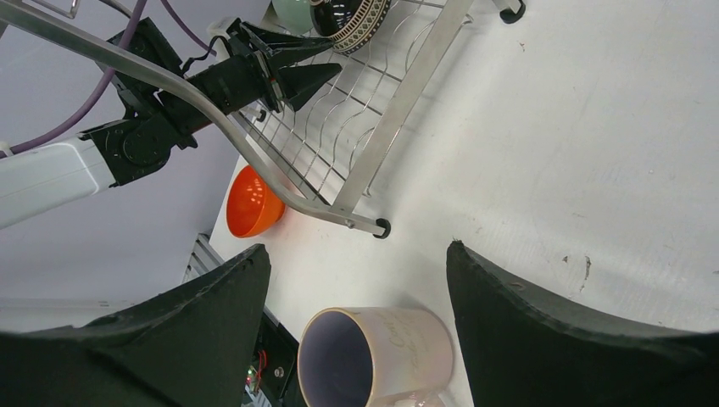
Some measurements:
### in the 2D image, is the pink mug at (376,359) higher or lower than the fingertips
lower

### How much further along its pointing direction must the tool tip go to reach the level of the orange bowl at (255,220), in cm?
26.1 cm

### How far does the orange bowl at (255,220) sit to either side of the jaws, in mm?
left: 160 mm

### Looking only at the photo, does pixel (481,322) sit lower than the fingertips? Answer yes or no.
yes

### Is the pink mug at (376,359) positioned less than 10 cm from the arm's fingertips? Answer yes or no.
no

